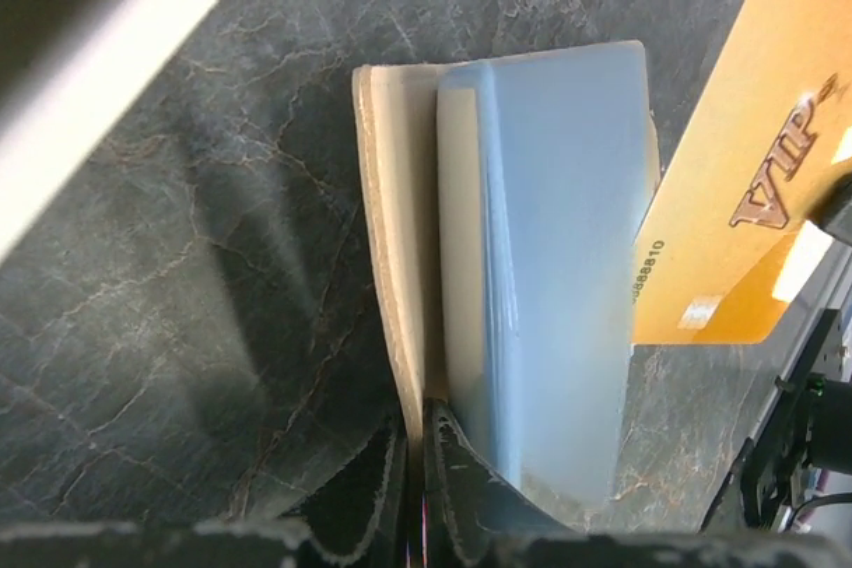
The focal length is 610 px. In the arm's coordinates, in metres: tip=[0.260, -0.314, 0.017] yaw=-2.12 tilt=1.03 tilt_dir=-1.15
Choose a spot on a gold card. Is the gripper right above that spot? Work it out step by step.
Gold card: at (831, 70)
Going straight down, the gripper lands at: (415, 413)
Gap right in the picture ≈ 0.035 m
Gap up in the picture ≈ 0.071 m
Picture right, in the arm's axes = (cos(yaw), sin(yaw)) = (cos(-2.12), sin(-2.12)) = (-0.522, -0.853)
Picture up, in the arm's axes = (-sin(yaw), cos(yaw)) = (0.853, -0.522)
Move = gap right × picture right + gap up × picture up = 0.035 × (-0.522, -0.853) + 0.071 × (0.853, -0.522) = (0.042, -0.067) m
Goal = tip + move = (0.260, -0.314) + (0.042, -0.067) = (0.302, -0.381) m
Length of the move = √(0.042² + (-0.067)²) = 0.079 m
Lined up (within 0.02 m)? 0.079 ≥ 0.02, so no
